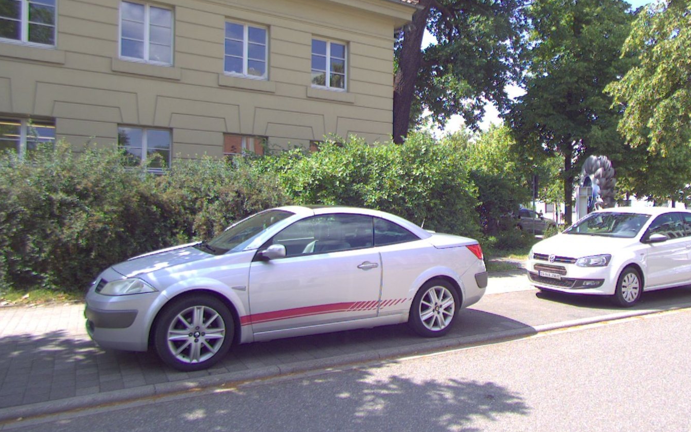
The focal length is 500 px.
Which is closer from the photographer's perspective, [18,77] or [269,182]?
[269,182]

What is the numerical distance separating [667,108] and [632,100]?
0.74 metres

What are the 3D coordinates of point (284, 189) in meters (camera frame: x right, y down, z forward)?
(-1.23, -0.53, 10.49)

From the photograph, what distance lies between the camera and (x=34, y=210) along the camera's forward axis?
318 inches

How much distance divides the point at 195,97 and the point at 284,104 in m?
2.49

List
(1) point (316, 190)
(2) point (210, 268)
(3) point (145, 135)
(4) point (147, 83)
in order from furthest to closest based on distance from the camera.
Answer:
(3) point (145, 135) → (4) point (147, 83) → (1) point (316, 190) → (2) point (210, 268)

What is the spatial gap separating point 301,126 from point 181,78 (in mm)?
3540

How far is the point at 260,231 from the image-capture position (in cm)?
485

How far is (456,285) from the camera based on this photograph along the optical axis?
5.68m

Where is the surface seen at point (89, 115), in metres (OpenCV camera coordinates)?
(-6.23, -2.38, 12.86)

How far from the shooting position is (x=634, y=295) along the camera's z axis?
794 centimetres

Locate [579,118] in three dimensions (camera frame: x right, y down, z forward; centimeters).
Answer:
(993, -398, 2062)

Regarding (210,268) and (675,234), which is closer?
(210,268)

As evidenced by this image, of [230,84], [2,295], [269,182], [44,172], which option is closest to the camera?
[2,295]

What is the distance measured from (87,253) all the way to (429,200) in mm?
6224

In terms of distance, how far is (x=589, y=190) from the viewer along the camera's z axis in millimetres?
16705

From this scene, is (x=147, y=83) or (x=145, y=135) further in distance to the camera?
(x=145, y=135)

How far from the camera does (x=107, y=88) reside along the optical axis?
1300 centimetres

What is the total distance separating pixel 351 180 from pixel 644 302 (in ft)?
19.4

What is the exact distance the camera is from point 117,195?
8.66 m

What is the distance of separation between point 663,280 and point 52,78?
1353cm

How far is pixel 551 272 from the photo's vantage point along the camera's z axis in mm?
7366

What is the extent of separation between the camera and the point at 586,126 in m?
20.7
